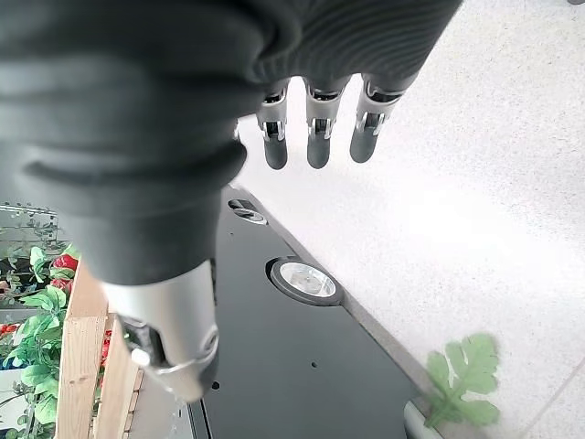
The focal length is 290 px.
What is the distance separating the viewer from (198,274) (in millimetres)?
65

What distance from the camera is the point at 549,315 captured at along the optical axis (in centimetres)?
34.0

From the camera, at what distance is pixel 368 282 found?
0.58m

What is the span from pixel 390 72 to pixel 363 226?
1.800ft

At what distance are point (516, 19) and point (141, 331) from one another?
0.62 metres

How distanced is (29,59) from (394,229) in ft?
1.86

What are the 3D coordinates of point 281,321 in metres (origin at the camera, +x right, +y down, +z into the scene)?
(0.003, 0.133, 0.430)

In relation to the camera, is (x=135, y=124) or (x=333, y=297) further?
(x=333, y=297)

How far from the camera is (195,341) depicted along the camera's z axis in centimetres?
7.2

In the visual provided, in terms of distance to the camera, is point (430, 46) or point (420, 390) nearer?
point (430, 46)

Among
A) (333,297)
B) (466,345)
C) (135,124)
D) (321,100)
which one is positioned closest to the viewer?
(135,124)

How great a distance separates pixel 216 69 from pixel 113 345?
1.545 feet

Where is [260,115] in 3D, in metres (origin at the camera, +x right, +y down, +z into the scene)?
(-0.010, -0.064, 0.157)

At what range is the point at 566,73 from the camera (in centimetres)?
35.9

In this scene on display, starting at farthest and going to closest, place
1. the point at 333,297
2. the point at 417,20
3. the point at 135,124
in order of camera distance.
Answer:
the point at 333,297 > the point at 417,20 > the point at 135,124

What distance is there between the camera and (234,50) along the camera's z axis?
0.05 metres

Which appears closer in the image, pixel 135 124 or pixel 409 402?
pixel 135 124

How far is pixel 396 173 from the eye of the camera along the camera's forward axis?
1.854 feet

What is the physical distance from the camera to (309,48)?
0.07 m

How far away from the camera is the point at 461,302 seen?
1.398 feet

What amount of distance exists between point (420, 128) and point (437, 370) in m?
0.41

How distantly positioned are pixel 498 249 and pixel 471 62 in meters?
0.31

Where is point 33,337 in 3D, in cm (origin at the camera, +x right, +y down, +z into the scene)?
(-42.2, 18.0, 49.2)
